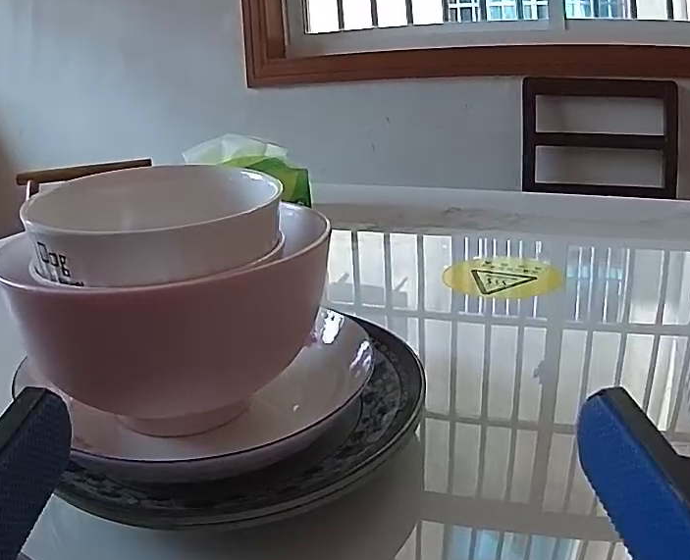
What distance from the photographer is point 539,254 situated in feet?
1.747

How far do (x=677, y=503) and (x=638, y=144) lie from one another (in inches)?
49.49

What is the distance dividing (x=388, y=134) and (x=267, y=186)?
118.7 centimetres

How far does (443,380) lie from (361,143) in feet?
3.816

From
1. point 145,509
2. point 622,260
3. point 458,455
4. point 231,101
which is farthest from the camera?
point 231,101

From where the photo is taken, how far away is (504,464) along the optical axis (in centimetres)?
25.4

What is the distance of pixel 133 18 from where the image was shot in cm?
157.0

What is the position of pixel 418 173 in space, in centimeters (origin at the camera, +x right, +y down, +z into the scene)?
(17.4, -24.9, 139.4)

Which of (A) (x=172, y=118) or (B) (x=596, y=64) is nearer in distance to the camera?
(B) (x=596, y=64)

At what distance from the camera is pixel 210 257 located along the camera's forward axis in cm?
21.4

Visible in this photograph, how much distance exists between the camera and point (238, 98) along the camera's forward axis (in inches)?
59.89

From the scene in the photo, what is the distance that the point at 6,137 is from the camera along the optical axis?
1.925 m

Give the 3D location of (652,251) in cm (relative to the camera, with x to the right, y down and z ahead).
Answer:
(28.7, -2.1, 51.2)

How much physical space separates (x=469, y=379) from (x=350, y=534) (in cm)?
13.6

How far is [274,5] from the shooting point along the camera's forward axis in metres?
1.459

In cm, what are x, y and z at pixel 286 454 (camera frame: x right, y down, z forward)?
(-2.1, 6.3, 21.0)

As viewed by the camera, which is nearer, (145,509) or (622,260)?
(145,509)

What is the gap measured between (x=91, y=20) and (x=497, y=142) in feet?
4.183

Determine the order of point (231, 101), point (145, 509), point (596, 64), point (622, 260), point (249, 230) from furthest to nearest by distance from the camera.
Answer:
point (231, 101) → point (596, 64) → point (622, 260) → point (249, 230) → point (145, 509)

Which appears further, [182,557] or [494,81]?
[494,81]

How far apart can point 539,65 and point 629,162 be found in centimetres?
29.0

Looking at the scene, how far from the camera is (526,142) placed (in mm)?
1240

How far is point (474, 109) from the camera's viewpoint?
1.297 meters
